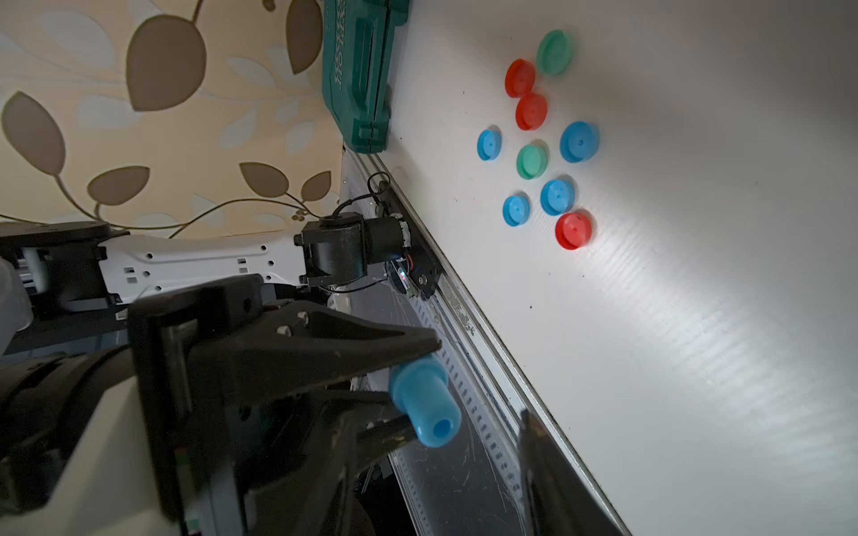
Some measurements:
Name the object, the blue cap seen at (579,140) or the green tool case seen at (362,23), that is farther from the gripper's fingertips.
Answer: green tool case
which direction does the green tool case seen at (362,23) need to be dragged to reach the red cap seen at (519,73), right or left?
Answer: right
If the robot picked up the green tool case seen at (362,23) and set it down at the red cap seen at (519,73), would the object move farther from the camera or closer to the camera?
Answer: closer
